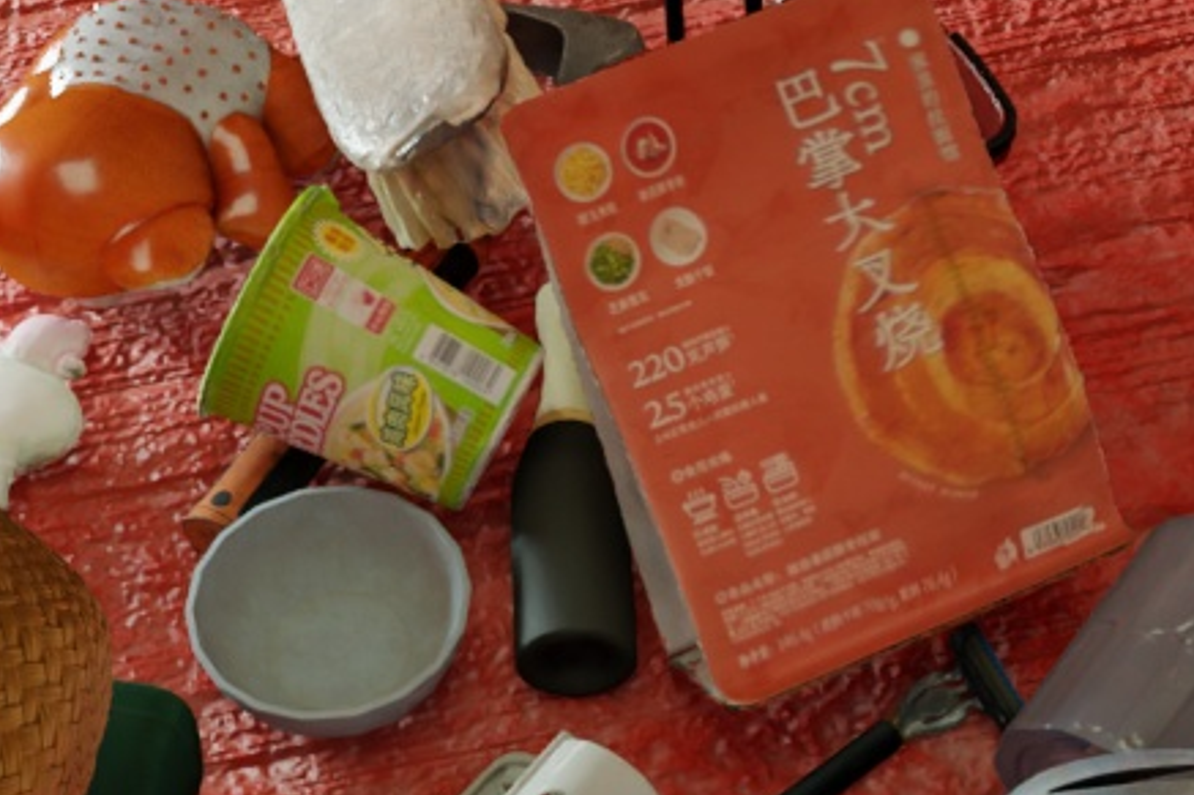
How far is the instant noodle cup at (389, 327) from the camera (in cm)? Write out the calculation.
Opposite edges: (239, 288), (508, 428)
Physical size across the line of sight ≈ 11.5 cm
Apparent size = √((508 − 239)² + (428 − 288)²) = 303 px
Focal length ≈ 2510 px
Depth = focal length × physical size / apparent size = 2510 × 11.5 / 303 = 95.3 cm
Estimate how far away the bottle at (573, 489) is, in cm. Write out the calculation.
Opposite edges: (553, 286), (566, 698)
Physical size across the line of sight ≈ 16.0 cm
Apparent size = √((566 − 553)² + (698 − 286)²) = 412 px
Depth = focal length × physical size / apparent size = 2510 × 16.0 / 412 = 97.5 cm
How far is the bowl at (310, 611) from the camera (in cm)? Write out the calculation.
Opposite edges: (186, 609), (469, 609)
Physical size across the line of sight ≈ 10.7 cm
Apparent size = 469 − 186 = 283 px
Depth = focal length × physical size / apparent size = 2510 × 10.7 / 283 = 94.9 cm
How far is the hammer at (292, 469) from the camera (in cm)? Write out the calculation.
Opposite edges: (584, 10), (204, 546)
Physical size across the line of sight ≈ 27.5 cm
Apparent size = √((584 − 204)² + (546 − 10)²) = 657 px
Depth = focal length × physical size / apparent size = 2510 × 27.5 / 657 = 105.1 cm
